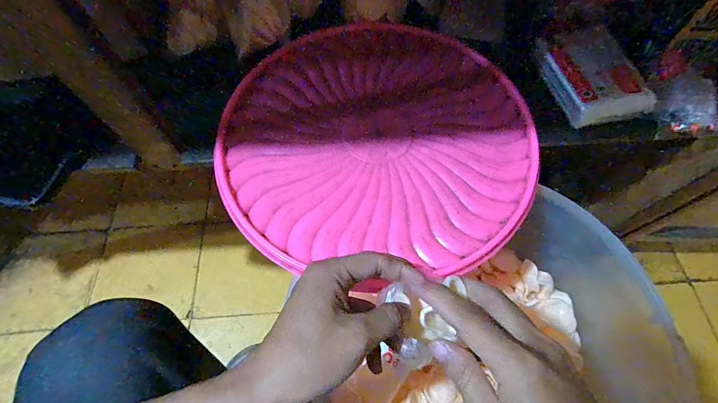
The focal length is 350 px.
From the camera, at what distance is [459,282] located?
0.823 feet

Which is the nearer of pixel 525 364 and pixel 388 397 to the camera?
pixel 525 364

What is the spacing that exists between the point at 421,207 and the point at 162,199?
635 mm

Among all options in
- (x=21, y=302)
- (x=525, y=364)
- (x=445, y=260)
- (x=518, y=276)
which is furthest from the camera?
(x=21, y=302)

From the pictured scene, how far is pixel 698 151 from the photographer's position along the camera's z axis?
14.77 inches

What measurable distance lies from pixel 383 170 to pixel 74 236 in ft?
2.368

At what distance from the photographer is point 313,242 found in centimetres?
32.7

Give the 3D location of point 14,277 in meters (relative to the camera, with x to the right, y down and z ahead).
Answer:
(-0.675, 0.149, 0.708)

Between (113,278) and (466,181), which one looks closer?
(466,181)

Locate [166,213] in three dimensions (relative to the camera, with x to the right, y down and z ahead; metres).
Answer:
(-0.408, 0.026, 0.757)

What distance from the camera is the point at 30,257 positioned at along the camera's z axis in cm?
71.2

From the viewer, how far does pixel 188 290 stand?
71.1 cm

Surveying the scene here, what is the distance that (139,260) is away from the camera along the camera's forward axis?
0.742 m

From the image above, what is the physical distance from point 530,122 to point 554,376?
0.274m

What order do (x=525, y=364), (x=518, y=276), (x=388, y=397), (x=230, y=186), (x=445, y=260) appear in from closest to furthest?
1. (x=525, y=364)
2. (x=445, y=260)
3. (x=230, y=186)
4. (x=388, y=397)
5. (x=518, y=276)

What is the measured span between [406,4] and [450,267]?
33.2 centimetres

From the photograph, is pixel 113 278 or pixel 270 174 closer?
pixel 270 174

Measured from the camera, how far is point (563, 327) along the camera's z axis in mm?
400

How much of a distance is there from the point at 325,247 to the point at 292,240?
0.106ft

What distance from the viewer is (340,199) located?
1.152 ft

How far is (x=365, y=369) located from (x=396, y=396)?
49 mm

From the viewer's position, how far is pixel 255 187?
356mm

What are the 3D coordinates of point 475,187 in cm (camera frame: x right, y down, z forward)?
(11.8, -1.5, 35.2)
